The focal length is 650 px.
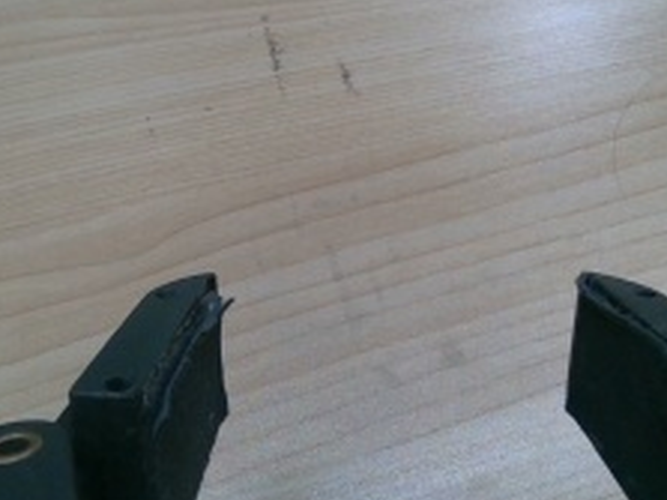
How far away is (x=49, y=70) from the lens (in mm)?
221

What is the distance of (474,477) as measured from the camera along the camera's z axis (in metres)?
0.138

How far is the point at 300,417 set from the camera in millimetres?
147

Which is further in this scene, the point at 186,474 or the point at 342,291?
the point at 342,291

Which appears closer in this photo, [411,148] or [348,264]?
[348,264]

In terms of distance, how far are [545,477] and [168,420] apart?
94 millimetres

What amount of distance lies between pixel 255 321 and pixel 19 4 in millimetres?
166

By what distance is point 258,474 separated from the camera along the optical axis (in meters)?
0.140

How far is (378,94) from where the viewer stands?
0.676 ft

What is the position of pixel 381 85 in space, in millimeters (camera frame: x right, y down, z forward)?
(15, -52, 208)

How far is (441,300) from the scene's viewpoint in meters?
0.163

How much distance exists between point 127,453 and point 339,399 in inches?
3.31

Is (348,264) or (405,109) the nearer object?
(348,264)

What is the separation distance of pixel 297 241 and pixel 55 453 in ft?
0.375

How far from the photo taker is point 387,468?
14.0 centimetres

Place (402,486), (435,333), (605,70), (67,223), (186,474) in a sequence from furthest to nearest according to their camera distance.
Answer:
(605,70), (67,223), (435,333), (402,486), (186,474)

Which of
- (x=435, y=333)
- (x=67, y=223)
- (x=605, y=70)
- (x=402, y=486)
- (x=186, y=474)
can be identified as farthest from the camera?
(x=605, y=70)

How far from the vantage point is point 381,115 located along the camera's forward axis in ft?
0.659

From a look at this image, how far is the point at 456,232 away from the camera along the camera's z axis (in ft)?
0.574

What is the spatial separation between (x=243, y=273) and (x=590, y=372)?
3.91 inches

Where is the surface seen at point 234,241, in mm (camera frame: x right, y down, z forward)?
(-27, -2, 177)

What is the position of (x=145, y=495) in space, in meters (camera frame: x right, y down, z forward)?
(-0.021, 0.027, 0.071)

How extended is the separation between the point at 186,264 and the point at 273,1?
0.113 m
